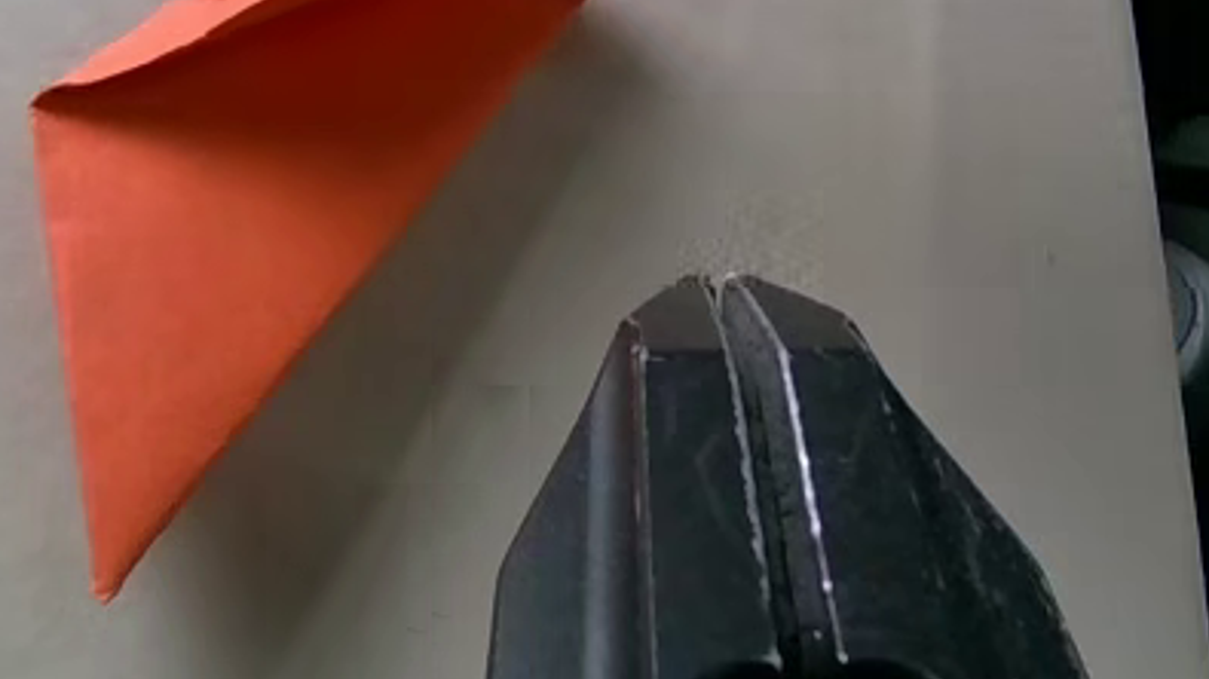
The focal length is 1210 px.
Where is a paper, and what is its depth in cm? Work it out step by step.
Location: (237, 154)
Edge pixels: (126, 33), (390, 242)
Size in the image = √((390 − 126)² + (242 − 33)²) = 337 px
True size ≈ 4.5 cm
Depth = focal length × true size / size in the image = 1210 × 4.5 / 337 = 16.2 cm
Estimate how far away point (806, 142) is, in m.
0.217
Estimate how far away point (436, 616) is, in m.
0.146
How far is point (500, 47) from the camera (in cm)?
19.1
